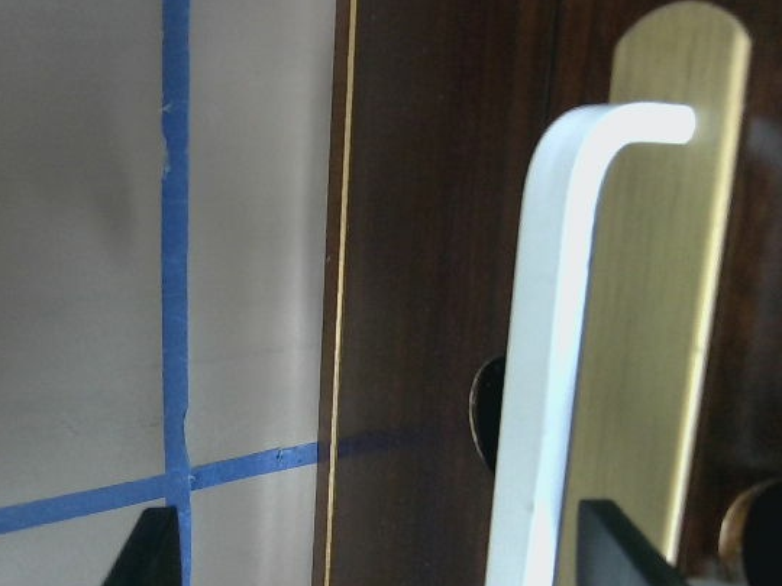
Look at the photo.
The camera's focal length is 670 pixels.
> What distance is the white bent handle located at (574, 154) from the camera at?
13 cm
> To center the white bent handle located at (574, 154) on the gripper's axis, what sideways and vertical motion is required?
Right 3 cm, then up 8 cm
